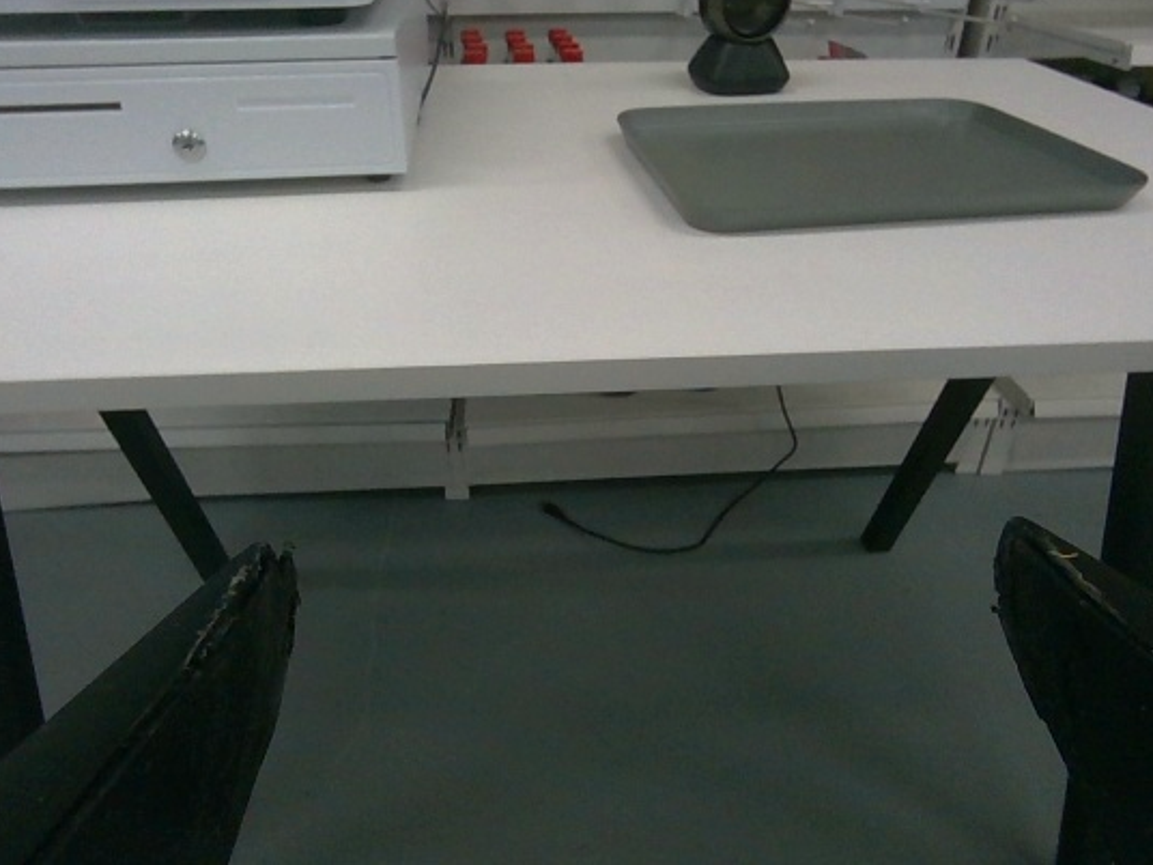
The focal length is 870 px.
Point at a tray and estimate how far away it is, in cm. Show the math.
Location: (979, 156)
Edges: (648, 171), (1103, 155)
Size in pixels = √((1103 − 648)² + (171 − 155)²) = 455 px
Actual size ≈ 37.0 cm
Depth = focal length × actual size ÷ size in pixels = 870 × 37.0 ÷ 455 = 70.7 cm
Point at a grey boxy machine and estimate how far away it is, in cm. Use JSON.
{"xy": [84, 31], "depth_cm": 60.9}
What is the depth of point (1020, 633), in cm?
9.6
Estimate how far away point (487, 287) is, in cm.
52.2
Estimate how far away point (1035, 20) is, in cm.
148.9
